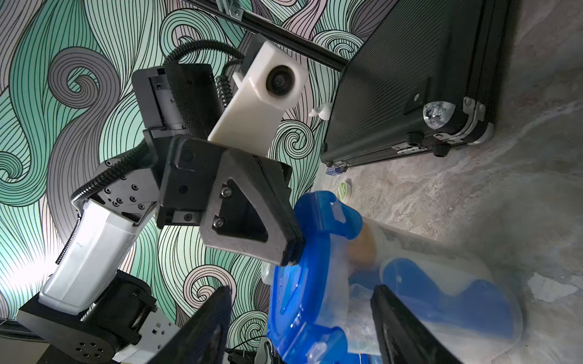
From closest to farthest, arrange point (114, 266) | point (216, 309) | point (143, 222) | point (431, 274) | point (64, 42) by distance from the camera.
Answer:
1. point (216, 309)
2. point (431, 274)
3. point (143, 222)
4. point (114, 266)
5. point (64, 42)

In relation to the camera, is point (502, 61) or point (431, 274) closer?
point (431, 274)

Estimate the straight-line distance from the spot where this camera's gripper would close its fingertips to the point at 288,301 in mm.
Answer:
19

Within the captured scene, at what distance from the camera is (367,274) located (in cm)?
10.6

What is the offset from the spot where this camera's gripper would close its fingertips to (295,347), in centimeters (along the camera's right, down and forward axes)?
(-0.1, 2.3, 0.1)

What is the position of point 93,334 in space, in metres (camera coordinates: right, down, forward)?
(-0.275, 0.194, 0.276)

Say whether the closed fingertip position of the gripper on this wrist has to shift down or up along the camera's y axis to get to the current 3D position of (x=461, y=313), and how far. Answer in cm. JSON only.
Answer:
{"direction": "down", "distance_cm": 2.3}

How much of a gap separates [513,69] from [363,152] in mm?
158

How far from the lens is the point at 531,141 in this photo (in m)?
0.152

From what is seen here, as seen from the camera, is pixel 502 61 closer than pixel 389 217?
Yes

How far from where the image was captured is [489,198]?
0.169m

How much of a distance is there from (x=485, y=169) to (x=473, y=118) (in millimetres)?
44

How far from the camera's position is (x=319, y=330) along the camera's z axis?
9.2cm

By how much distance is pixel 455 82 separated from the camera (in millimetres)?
169

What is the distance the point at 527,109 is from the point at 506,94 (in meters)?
0.025

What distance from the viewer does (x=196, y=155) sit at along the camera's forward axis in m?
0.137

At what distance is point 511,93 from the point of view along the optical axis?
17.4 centimetres

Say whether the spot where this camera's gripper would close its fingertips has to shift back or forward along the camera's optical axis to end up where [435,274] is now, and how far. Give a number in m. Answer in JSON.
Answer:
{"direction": "forward", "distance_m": 0.029}

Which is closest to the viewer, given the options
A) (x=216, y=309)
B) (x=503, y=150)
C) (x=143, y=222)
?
(x=216, y=309)

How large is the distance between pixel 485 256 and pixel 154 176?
299 mm

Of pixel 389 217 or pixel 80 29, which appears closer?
pixel 389 217

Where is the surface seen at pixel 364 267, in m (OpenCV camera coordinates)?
(0.035, 0.043, 0.107)

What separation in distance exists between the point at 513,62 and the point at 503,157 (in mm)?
83

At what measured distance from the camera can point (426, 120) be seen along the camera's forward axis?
6.96 inches

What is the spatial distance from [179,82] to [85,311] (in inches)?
13.04

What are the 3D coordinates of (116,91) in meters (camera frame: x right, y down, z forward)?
(-0.507, -0.232, 0.573)

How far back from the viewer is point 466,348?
4.91 inches
